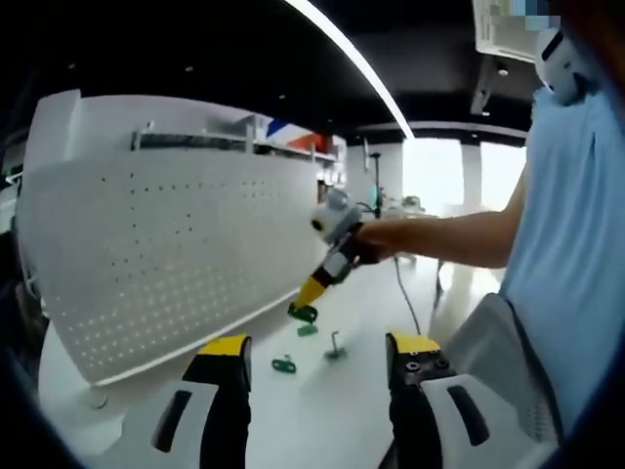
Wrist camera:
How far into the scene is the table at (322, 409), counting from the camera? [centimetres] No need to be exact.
22 cm

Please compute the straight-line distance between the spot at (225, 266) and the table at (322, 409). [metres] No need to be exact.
0.32 m

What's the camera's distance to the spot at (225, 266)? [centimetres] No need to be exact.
39 cm

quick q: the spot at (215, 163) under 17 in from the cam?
yes

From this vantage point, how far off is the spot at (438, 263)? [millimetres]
784 mm

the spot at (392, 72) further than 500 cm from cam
no

